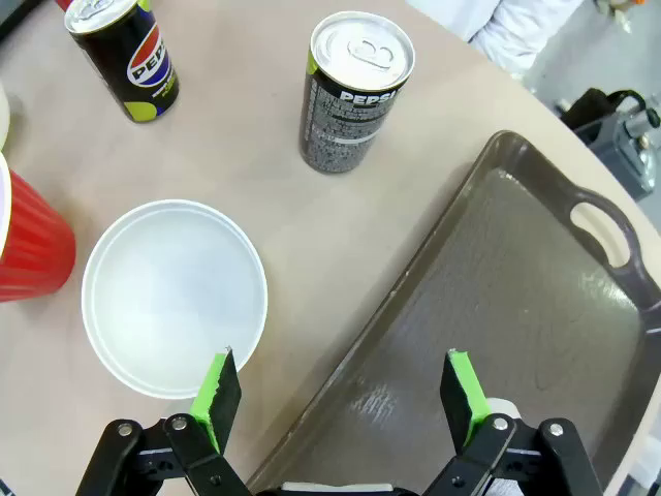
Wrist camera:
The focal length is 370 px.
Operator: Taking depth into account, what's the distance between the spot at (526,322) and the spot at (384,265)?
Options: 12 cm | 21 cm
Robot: 12 cm
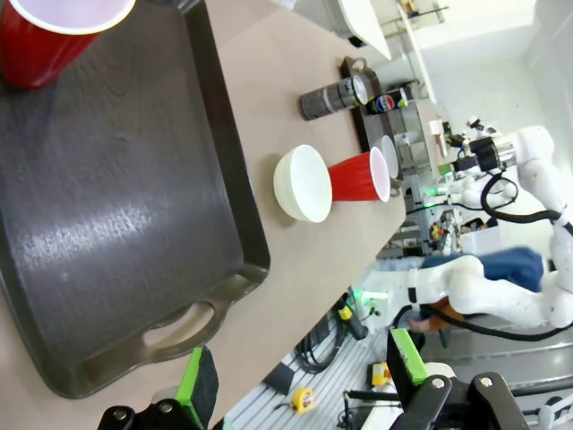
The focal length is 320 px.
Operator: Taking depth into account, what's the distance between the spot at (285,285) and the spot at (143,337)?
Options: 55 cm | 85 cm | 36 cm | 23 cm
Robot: 23 cm
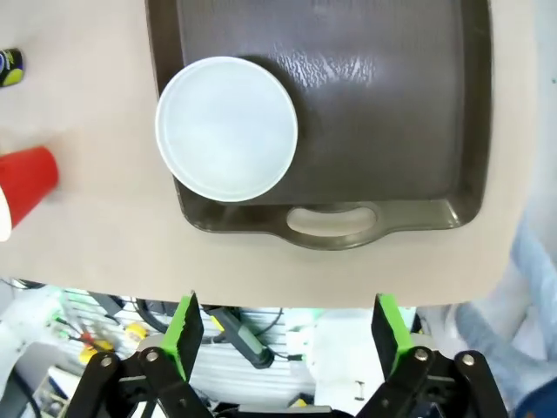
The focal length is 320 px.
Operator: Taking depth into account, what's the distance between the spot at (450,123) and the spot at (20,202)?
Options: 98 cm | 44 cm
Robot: 44 cm
